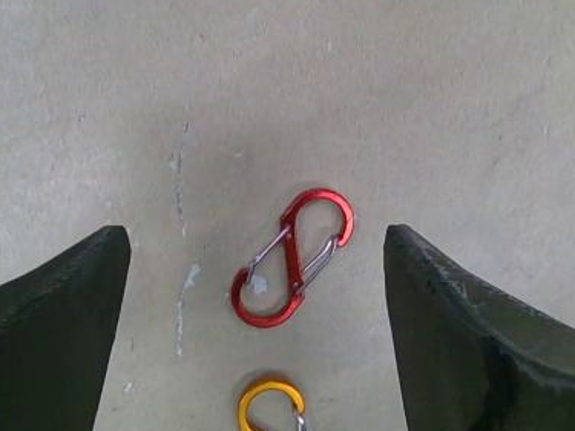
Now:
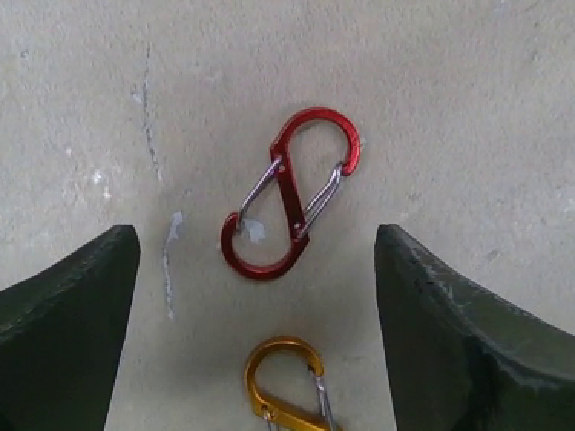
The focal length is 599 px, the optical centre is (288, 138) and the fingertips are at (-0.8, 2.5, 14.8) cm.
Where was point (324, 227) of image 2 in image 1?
[316, 287]
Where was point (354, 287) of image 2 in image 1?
[336, 339]
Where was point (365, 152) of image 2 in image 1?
[356, 227]
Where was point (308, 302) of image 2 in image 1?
[297, 350]
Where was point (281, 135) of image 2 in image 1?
[290, 208]
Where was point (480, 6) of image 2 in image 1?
[458, 118]
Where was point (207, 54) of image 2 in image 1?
[236, 134]
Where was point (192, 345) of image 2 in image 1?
[194, 379]
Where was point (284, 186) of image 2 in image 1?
[288, 250]
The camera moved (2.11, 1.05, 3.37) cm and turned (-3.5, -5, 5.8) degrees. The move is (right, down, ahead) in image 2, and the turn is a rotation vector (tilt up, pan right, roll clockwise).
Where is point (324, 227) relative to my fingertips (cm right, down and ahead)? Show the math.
Same point in image 1: (316, 287)
Lens distortion: small
With the camera's turn undone = (316, 287) rotated by (3.5, 5, -5.8) degrees = (381, 244)
Parallax in x = 381 − 324 = 57 px
Pixels from centre = 381 − 288 = 93 px
Depth = (focal length × move right − pixels from centre × move ahead) ÷ parallax = (599 × 2.11 − 93 × 3.37) ÷ 57 = (1263.89 − 313.41) ÷ 57 = 950.48 ÷ 57 = 16.7 cm
Right of the camera = (x − centre x) × depth ÷ focal length = (324 − 288) × 16.7 ÷ 599 = 1.0 cm
Down from the camera = (y − centre y) × depth ÷ focal length = (227 − 138) × 16.7 ÷ 599 = 2.5 cm
Offset = (right, down, depth) − fingertips = (1.0, 2.5, 16.7) − (-0.8, 2.5, 14.8) = (1.8, 0.0, 1.9) cm
Is that point where the fingertips would close? maybe
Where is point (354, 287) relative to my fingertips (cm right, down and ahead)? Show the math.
Same point in image 1: (336, 339)
Lens distortion: small
With the camera's turn undone = (336, 339) rotated by (3.5, 5, -5.8) degrees = (406, 293)
Parallax in x = 406 − 354 = 52 px
Pixels from centre = 406 − 288 = 118 px
Depth = (focal length × move right − pixels from centre × move ahead) ÷ parallax = (599 × 2.11 − 118 × 3.37) ÷ 52 = (1263.89 − 397.66) ÷ 52 = 866.23 ÷ 52 = 16.7 cm
Right of the camera = (x − centre x) × depth ÷ focal length = (354 − 288) × 16.7 ÷ 599 = 1.8 cm
Down from the camera = (y − centre y) × depth ÷ focal length = (287 − 138) × 16.7 ÷ 599 = 4.2 cm
Offset = (right, down, depth) − fingertips = (1.8, 4.2, 16.7) − (-0.8, 2.5, 14.8) = (2.6, 1.7, 1.9) cm
Is that point where the fingertips would close? no
